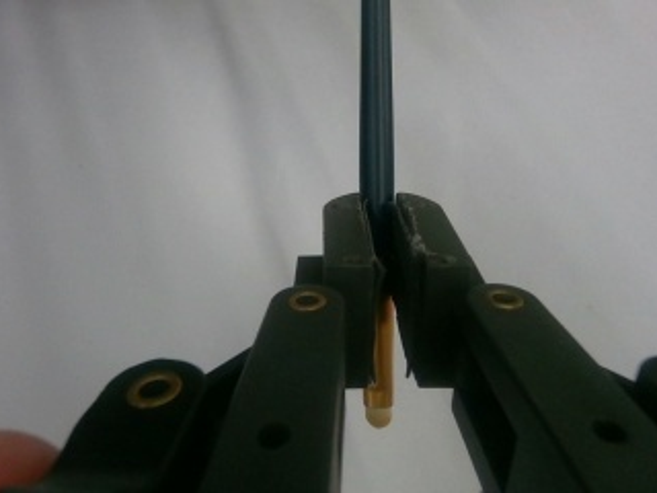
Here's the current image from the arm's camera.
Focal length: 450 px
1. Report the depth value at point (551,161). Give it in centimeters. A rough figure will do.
It's 20 centimeters away.
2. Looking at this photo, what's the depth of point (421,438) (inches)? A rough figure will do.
About 6 inches.
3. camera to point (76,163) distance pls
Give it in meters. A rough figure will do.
0.18 meters, roughly.
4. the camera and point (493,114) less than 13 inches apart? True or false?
true
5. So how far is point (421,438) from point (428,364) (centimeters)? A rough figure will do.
My estimate is 9 centimeters.
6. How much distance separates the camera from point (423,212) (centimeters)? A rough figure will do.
Around 9 centimeters.
